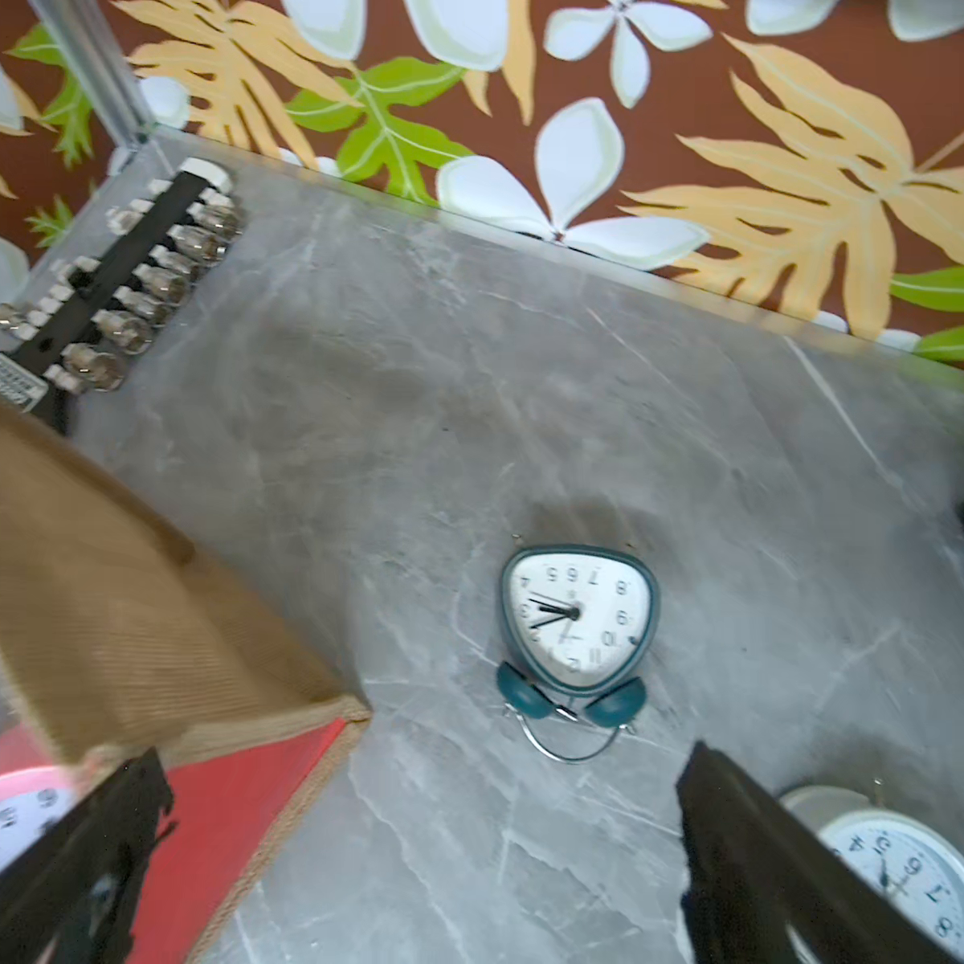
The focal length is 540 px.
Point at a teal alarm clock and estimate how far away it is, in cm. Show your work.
Pixel: (575, 594)
Edges: (511, 652), (642, 656)
Span in pixels = sqrt((642 - 511)^2 + (656 - 652)^2) = 131 px
Real span ≈ 6.9 cm
Distance from the camera = focal length * real span / span in pixels = 540 * 6.9 / 131 = 28.4 cm
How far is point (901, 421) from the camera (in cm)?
37.3
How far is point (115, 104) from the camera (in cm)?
56.4
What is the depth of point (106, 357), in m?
0.429
